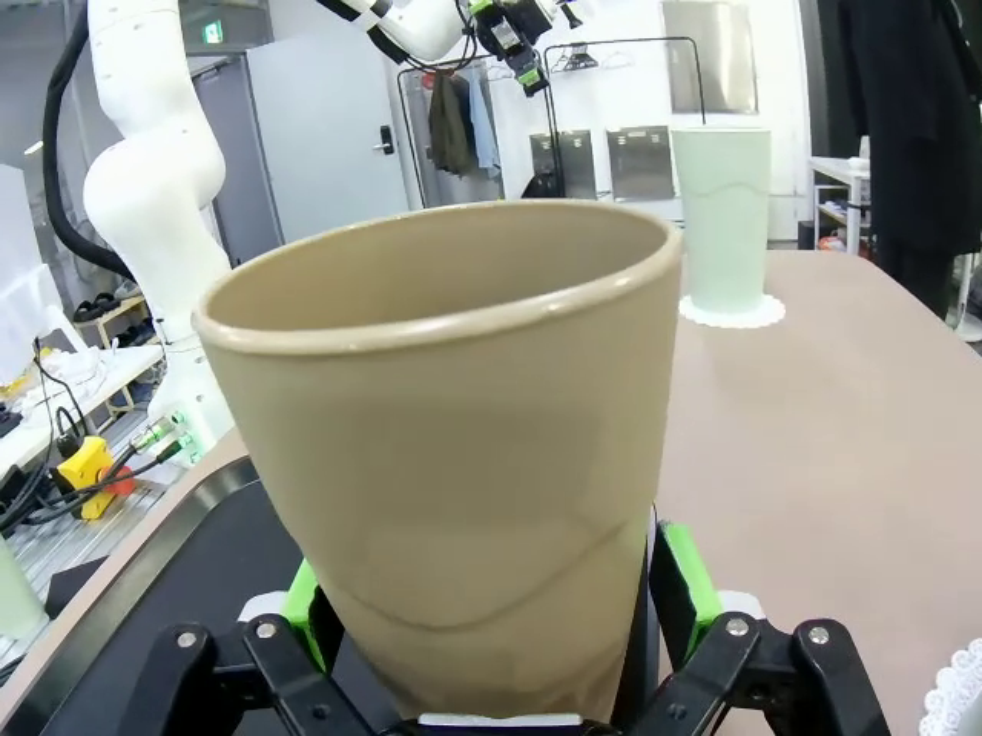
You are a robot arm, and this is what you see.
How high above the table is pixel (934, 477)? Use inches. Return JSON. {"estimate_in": 0.0}
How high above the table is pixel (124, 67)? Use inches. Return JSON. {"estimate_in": 13.4}
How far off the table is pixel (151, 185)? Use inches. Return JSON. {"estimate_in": 7.9}
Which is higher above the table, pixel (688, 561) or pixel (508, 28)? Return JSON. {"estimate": "pixel (508, 28)"}
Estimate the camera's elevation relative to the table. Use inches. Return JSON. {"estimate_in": 7.0}
